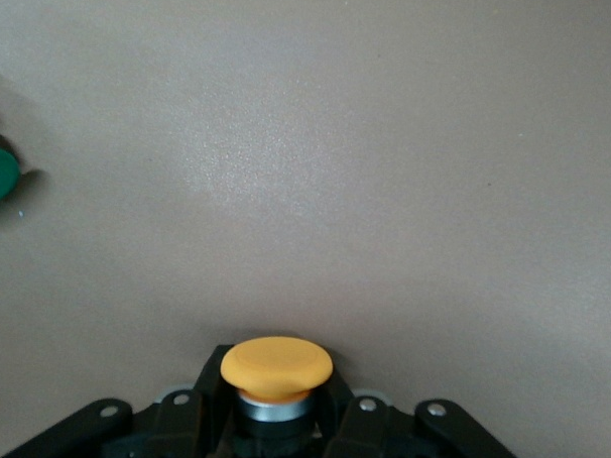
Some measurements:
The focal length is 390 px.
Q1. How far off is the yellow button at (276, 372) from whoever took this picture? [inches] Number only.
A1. 4.9

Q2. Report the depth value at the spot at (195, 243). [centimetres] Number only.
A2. 16.5

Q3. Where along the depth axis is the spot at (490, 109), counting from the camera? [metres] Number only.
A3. 0.156

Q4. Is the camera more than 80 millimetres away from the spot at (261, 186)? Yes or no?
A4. yes

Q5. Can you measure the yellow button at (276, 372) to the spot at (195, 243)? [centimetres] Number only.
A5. 6.8

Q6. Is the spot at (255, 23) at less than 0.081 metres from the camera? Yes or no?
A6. no

